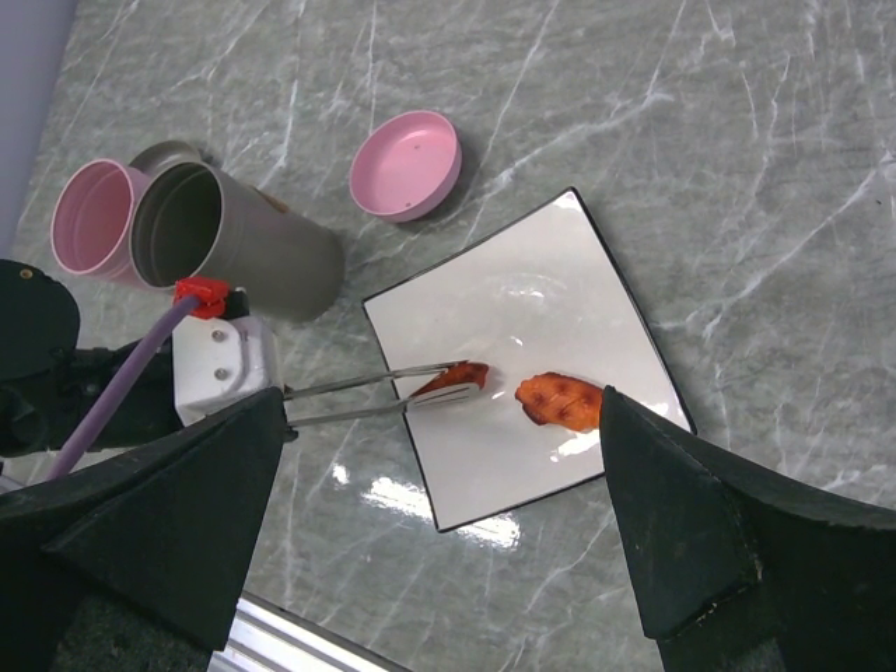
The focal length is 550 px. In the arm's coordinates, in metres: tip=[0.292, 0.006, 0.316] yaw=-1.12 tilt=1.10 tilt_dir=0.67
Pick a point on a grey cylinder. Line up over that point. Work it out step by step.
Grey cylinder: at (206, 224)
Spot straight below the gripper: (613, 422)
Offset right in the image ≈ -0.337 m
Offset up in the image ≈ 0.179 m
Image right, in the arm's axes = (cos(yaw), sin(yaw)) = (cos(-1.12), sin(-1.12)) = (0.436, -0.900)
Image up, in the arm's axes = (-sin(yaw), cos(yaw)) = (0.900, 0.436)
Move = offset right × image right + offset up × image up = -0.337 × (0.436, -0.900) + 0.179 × (0.900, 0.436) = (0.014, 0.381) m
New position = tip + move = (0.292, 0.006) + (0.014, 0.381) = (0.306, 0.387) m
Length of the move = √(0.014² + 0.381²) = 0.381 m
Lined up before the move (within 0.02 m)? 0.381 ≥ 0.02, so no
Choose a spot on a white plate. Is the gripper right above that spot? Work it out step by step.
White plate: at (534, 301)
Spot straight below the gripper: (613, 422)
Offset right in the image ≈ -0.056 m
Offset up in the image ≈ 0.098 m
Image right, in the arm's axes = (cos(yaw), sin(yaw)) = (cos(-1.12), sin(-1.12)) = (0.436, -0.900)
Image up, in the arm's axes = (-sin(yaw), cos(yaw)) = (0.900, 0.436)
Move = offset right × image right + offset up × image up = -0.056 × (0.436, -0.900) + 0.098 × (0.900, 0.436) = (0.064, 0.093) m
New position = tip + move = (0.292, 0.006) + (0.064, 0.093) = (0.356, 0.099) m
Length of the move = √(0.064² + 0.093²) = 0.113 m
Lined up (within 0.02 m)? 0.113 ≥ 0.02, so no
